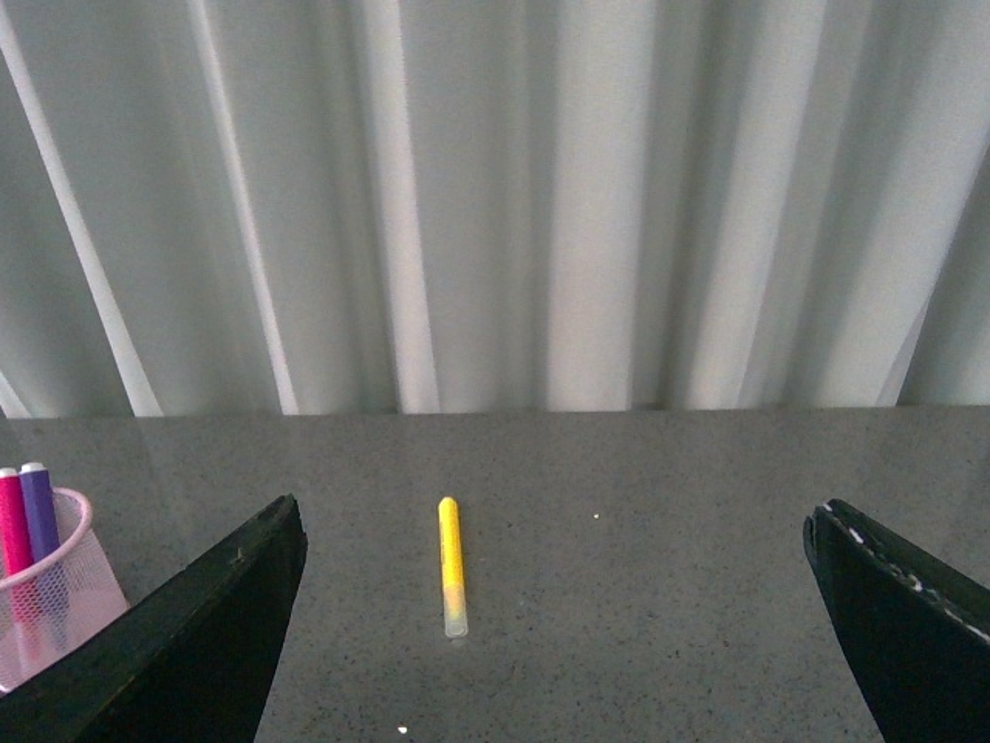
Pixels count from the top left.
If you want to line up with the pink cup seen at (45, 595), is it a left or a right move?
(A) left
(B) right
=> A
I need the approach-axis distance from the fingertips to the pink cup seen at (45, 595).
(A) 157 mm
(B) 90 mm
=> A
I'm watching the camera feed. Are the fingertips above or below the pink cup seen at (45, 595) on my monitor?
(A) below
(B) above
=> B
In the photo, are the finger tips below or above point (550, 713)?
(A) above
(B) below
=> A
